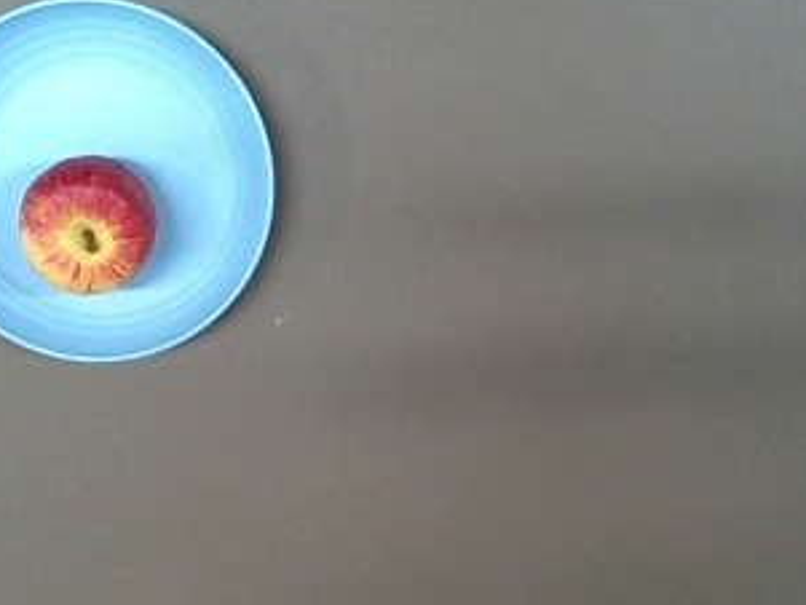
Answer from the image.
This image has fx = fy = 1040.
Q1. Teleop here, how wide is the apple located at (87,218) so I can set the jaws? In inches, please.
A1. 2.7 inches

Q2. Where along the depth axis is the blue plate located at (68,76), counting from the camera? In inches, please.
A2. 22.4 inches

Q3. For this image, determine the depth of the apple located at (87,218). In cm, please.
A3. 53.0 centimetres

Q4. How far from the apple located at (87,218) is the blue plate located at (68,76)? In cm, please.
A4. 9.4 centimetres

